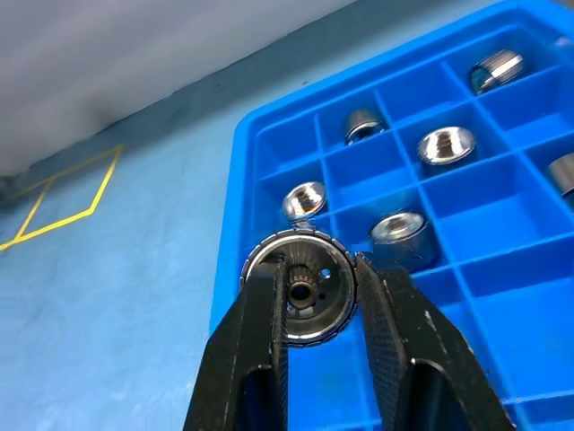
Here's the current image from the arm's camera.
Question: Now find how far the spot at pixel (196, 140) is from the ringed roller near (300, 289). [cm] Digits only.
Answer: 39.5

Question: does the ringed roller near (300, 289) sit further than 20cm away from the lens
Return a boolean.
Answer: false

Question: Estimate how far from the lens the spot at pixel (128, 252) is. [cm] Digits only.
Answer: 36.5

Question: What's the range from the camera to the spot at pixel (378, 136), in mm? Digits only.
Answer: 241

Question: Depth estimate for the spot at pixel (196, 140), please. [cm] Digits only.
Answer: 45.6

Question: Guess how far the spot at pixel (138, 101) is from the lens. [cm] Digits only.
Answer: 62.3

